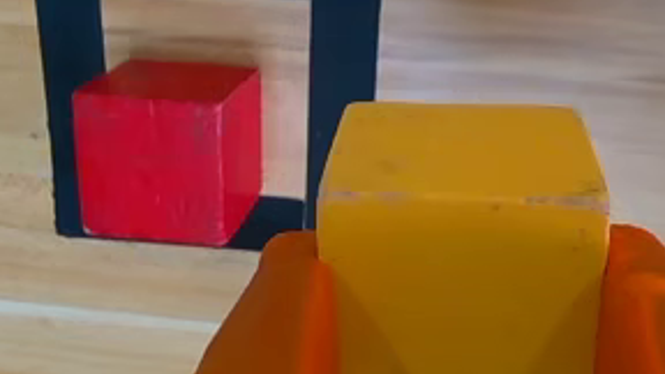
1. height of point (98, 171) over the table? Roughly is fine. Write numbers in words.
four centimetres
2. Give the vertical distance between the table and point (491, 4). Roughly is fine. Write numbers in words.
zero centimetres
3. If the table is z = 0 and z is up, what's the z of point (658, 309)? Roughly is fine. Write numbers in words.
fifteen centimetres
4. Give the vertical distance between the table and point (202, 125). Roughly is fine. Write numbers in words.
four centimetres
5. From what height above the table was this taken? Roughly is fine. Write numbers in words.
twenty-six centimetres
